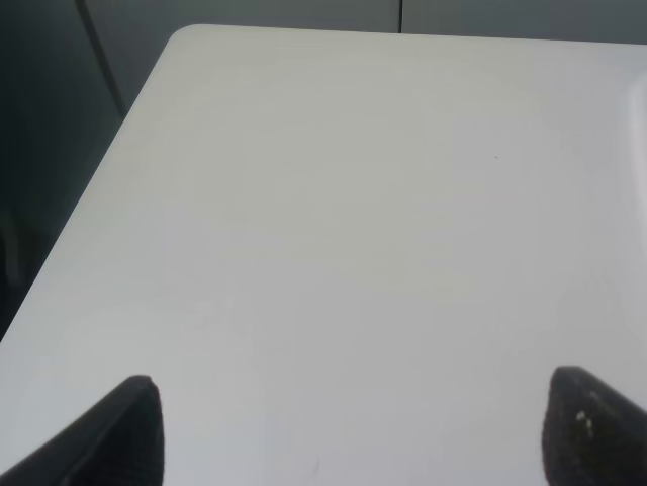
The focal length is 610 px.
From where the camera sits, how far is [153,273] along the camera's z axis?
1.440 feet

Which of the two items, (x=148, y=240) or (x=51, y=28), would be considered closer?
(x=148, y=240)

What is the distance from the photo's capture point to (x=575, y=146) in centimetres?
52.6

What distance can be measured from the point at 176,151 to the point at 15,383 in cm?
22.5

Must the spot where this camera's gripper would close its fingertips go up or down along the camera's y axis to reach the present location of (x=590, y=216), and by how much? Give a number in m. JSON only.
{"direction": "up", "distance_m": 0.054}

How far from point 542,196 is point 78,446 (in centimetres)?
45.1

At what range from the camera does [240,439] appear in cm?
36.1

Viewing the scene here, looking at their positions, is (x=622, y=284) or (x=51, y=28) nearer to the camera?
(x=622, y=284)

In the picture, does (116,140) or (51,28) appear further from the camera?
(51,28)

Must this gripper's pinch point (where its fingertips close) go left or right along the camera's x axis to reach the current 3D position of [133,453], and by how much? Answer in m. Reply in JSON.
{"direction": "left", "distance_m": 0.037}

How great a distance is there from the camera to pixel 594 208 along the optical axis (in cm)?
48.1

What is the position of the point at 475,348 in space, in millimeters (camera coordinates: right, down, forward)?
(95, 66, 400)

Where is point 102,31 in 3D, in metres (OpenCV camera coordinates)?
(-0.302, -0.286, 0.825)

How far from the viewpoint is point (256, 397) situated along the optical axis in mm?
378

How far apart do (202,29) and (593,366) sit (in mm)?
493

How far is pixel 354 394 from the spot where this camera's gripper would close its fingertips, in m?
0.263

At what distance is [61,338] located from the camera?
405 mm

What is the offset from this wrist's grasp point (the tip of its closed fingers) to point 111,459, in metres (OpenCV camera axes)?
(-0.038, 0.003, -0.026)

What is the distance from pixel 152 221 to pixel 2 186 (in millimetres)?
447

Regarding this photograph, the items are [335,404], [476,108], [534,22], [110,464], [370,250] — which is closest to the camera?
[110,464]

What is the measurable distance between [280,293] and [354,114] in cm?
20.5

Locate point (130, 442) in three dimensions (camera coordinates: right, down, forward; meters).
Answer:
(-0.034, 0.033, 0.105)

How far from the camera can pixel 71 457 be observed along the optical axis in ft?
0.294

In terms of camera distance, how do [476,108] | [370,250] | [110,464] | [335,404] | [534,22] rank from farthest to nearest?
[534,22], [476,108], [370,250], [335,404], [110,464]

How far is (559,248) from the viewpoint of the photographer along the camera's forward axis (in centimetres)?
45.4

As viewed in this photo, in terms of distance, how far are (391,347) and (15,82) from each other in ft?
2.284

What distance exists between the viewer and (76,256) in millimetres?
449
